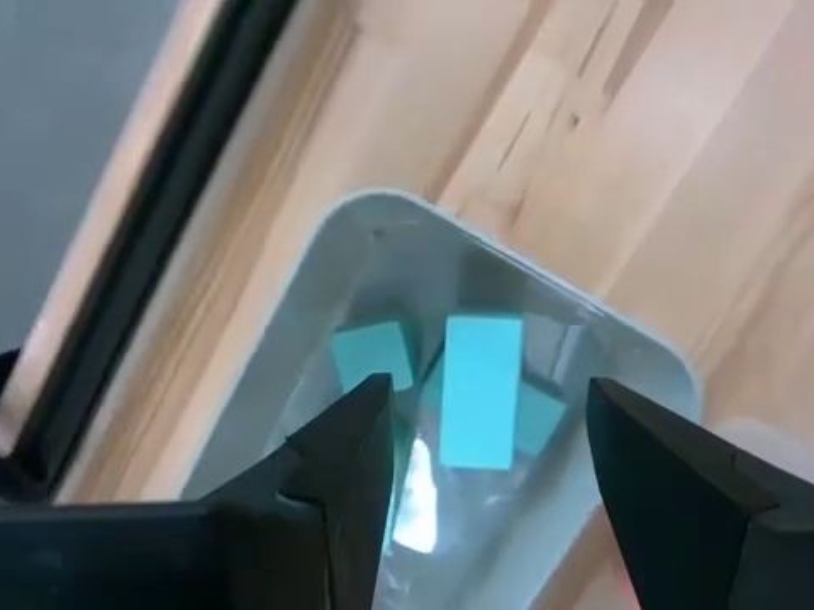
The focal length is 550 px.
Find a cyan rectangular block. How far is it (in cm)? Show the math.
Pixel: (482, 348)
Edge pixels: (476, 468), (484, 316)
Size in pixels = sqrt((484 - 476)^2 + (468 - 316)^2) = 152 px
True size: about 6.1 cm
Depth = focal length * true size / size in pixels = 550 * 6.1 / 152 = 22.1 cm
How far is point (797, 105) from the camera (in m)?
0.237
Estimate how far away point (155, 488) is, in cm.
27.8
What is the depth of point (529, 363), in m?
0.255
